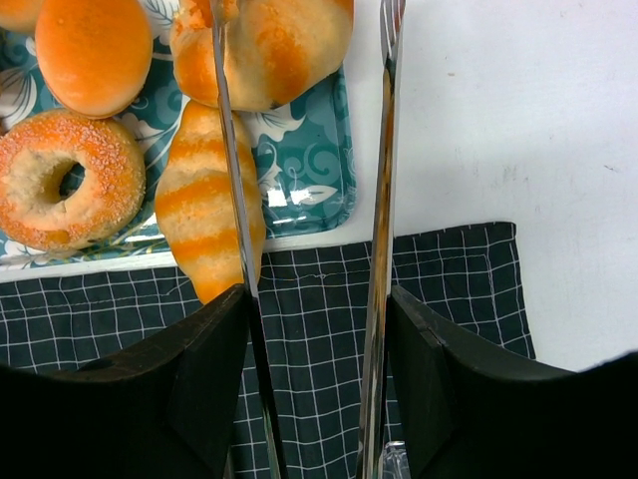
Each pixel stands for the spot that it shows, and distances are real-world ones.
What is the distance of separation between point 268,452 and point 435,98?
259 millimetres

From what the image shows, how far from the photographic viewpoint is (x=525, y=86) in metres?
0.252

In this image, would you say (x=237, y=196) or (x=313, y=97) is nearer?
(x=237, y=196)

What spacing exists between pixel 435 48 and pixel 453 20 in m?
0.021

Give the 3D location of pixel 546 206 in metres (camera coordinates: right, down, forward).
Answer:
(0.153, -0.021, 0.257)

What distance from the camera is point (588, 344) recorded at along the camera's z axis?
0.859 feet

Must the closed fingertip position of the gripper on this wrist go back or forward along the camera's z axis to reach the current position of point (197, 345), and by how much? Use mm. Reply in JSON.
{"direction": "back", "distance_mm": 61}

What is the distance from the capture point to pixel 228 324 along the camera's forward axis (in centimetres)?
11.5

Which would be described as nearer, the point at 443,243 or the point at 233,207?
the point at 233,207

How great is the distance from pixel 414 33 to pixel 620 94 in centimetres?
13.9

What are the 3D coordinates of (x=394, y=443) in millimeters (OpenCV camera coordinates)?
(53, 138, 262)

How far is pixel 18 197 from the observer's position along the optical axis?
22.8 cm

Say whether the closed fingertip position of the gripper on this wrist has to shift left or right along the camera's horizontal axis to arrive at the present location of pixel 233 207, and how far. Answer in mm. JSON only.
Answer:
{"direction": "left", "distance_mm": 45}

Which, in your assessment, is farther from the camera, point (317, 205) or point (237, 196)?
point (317, 205)

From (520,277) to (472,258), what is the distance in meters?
0.036

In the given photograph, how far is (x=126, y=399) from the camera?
5.7 centimetres

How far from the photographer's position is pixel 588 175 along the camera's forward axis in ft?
0.836

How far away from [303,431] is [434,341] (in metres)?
0.207

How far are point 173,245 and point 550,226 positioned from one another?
0.783ft

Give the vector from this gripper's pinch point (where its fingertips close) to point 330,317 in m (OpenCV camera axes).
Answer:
(0.010, 0.032, 0.112)

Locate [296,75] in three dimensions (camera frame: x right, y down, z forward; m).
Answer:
(-0.010, -0.085, 0.206)

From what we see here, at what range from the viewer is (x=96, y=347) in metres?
0.268

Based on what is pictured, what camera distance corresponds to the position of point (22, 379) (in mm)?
42

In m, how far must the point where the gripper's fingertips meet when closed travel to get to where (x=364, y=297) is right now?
0.116

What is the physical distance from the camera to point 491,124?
0.254m
